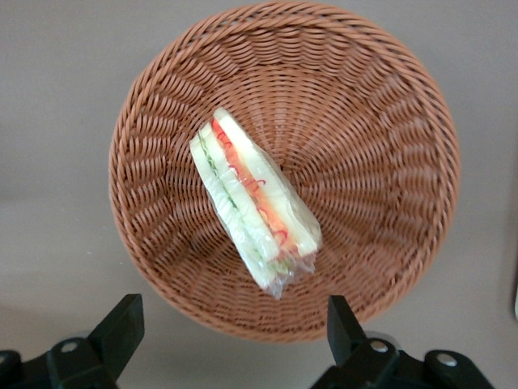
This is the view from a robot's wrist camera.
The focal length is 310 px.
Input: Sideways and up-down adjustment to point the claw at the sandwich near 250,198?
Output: 0 cm to the right; 4 cm up
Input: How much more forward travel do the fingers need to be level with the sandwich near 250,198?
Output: about 7 cm
